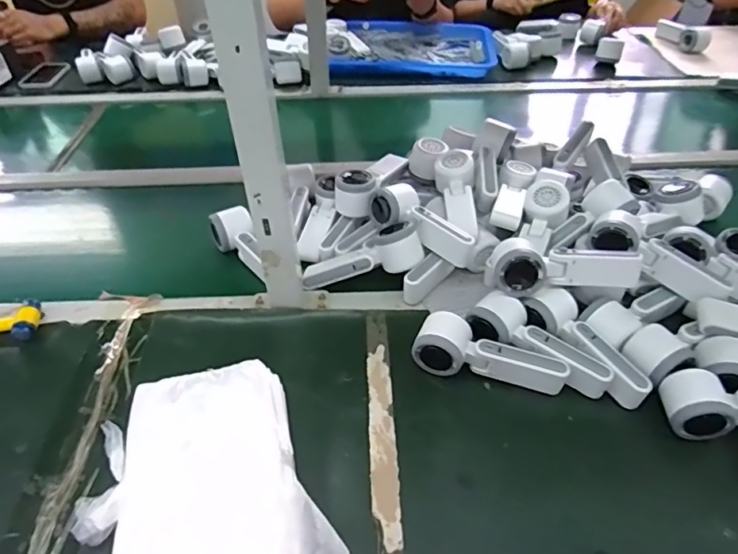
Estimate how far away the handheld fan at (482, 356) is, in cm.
58.4
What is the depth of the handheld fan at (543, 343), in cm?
59.6
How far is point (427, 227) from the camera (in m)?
0.671
